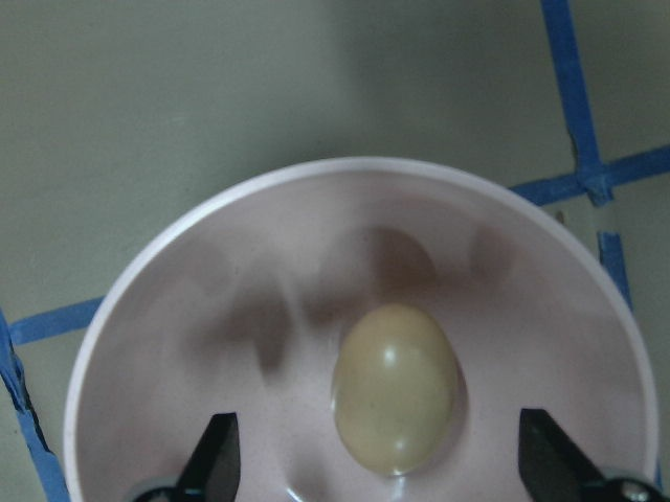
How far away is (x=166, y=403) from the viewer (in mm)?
156

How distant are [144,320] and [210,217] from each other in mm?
39

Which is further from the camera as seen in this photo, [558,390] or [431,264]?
[431,264]

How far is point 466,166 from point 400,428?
9.7 centimetres

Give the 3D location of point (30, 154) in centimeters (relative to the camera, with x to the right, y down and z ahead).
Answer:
(-11.3, -3.7, 17.9)

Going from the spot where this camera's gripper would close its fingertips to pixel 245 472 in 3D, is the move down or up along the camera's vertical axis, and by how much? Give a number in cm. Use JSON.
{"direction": "down", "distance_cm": 2.2}

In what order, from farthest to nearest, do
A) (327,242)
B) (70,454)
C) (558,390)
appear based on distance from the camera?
(327,242) > (558,390) > (70,454)

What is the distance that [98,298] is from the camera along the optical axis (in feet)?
0.61

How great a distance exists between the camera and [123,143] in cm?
17.9

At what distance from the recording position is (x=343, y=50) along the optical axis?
0.579 feet

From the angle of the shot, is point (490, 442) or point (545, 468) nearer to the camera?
point (545, 468)

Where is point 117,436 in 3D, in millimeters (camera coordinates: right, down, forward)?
(-61, 51, 135)

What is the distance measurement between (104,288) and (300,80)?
0.357 ft

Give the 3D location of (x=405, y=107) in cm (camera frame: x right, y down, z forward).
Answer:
(2.5, -5.4, 18.0)

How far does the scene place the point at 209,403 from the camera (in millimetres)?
173

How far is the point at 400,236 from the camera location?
17.0 cm

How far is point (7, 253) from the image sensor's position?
18.4cm

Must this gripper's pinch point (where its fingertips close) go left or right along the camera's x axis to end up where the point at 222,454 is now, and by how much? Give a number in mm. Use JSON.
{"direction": "left", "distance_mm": 43}

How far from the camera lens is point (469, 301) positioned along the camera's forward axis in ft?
0.57

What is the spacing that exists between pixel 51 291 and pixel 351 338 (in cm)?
11.8

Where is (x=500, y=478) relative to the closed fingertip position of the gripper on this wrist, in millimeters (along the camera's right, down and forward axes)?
(43, 19, 4)

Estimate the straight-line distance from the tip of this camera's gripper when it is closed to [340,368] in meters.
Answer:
0.02

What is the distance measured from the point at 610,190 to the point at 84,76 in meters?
0.20

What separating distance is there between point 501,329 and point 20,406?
18.7 centimetres

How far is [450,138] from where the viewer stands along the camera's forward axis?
0.18 m

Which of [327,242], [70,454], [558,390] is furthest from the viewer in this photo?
[327,242]
